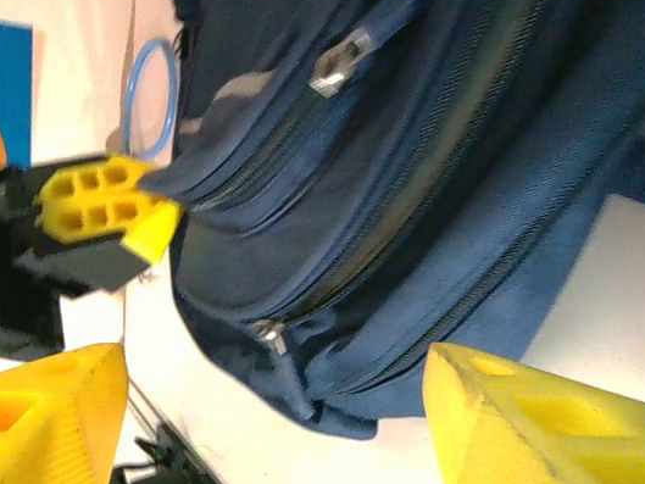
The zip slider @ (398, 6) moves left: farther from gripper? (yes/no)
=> no
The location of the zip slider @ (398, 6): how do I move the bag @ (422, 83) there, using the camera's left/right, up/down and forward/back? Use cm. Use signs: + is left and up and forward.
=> (0.6, 2.2, 0.2)
